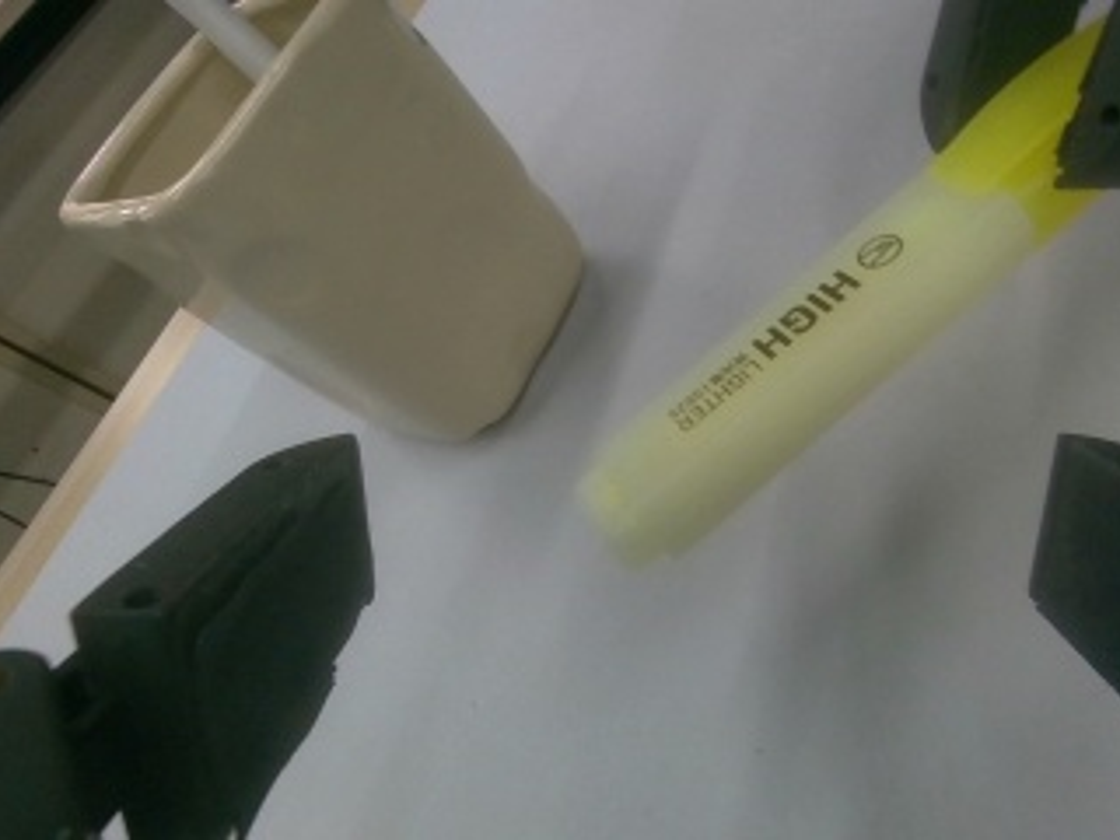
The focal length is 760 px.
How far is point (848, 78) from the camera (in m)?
0.236
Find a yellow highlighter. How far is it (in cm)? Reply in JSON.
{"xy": [981, 208], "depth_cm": 11.6}
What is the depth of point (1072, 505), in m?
0.086
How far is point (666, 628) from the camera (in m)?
0.174
